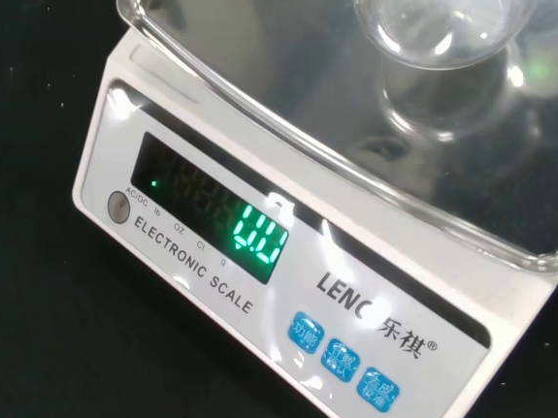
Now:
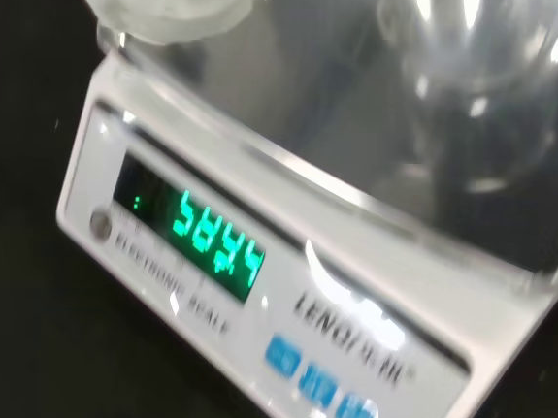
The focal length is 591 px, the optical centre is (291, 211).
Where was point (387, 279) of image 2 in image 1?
[408, 259]
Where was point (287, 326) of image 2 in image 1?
[310, 304]
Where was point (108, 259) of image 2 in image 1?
[127, 241]
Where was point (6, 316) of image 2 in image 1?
[25, 297]
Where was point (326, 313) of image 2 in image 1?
[348, 292]
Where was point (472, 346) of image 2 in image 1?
[491, 322]
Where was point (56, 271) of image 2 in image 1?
[73, 252]
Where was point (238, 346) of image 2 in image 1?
[260, 324]
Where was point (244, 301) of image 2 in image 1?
[266, 280]
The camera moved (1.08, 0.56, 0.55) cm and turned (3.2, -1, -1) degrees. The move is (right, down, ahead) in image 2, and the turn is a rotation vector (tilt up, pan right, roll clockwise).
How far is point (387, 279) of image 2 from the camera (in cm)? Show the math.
In image 1: (408, 259)
Lens distortion: small
With the camera's turn undone = (408, 259) rotated by (-3.2, 1, 1) degrees = (418, 295)
Parallax in x = 418 - 387 = 31 px
Pixels from centre = 418 - 291 = 127 px
Depth = (focal length * move right - pixels from centre * move ahead) / parallax = (591 * 1.08 - 127 * 0.55) / 31 = (638.28 - 69.85) / 31 = 568.43 / 31 = 18.3 cm
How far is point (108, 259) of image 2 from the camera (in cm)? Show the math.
In image 1: (127, 241)
Lens distortion: small
With the camera's turn undone = (127, 241) rotated by (-3.2, 1, 1) degrees = (137, 271)
Parallax in x = 137 - 108 = 29 px
Pixels from centre = 137 - 291 = -154 px
Depth = (focal length * move right - pixels from centre * move ahead) / parallax = (591 * 1.08 - (-154) * 0.55) / 29 = (638.28 - (-84.7)) / 29 = 722.98 / 29 = 24.9 cm
